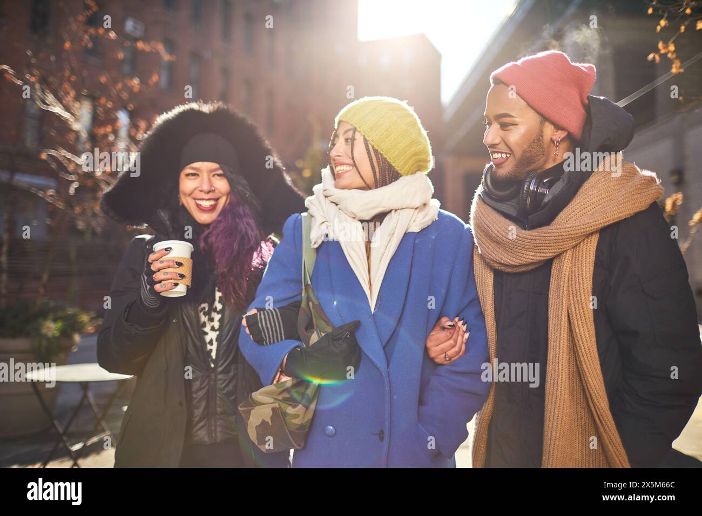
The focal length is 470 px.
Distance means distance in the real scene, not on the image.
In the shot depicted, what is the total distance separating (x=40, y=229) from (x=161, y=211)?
47.1ft

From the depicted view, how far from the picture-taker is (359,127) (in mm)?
1947

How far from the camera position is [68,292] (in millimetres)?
12195

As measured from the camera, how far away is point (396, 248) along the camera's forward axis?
6.15 feet

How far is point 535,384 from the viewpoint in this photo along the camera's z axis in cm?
186

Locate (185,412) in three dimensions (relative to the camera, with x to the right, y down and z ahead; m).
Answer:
(-0.76, 0.71, 2.15)

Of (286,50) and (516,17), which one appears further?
(286,50)

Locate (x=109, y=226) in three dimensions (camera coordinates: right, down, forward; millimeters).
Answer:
(-7843, -1028, 15148)

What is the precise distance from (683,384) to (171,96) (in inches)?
880

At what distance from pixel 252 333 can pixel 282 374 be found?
20 centimetres

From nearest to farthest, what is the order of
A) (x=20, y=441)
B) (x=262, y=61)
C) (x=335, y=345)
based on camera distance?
1. (x=335, y=345)
2. (x=20, y=441)
3. (x=262, y=61)

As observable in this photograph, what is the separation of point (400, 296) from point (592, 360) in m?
0.73

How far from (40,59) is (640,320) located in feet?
24.9

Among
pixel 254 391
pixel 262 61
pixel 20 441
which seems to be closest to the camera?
pixel 254 391

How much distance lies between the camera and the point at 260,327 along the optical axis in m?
1.79

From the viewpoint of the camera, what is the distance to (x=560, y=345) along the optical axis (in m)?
1.76

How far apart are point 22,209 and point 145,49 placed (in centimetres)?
394

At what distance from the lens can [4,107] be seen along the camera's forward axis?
12.0 m

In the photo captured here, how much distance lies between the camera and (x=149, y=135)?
8.26ft

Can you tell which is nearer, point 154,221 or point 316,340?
point 316,340

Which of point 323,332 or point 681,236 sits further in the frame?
point 681,236

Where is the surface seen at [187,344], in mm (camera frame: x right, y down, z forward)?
(-800, 422, 2279)

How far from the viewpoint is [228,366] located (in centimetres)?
226
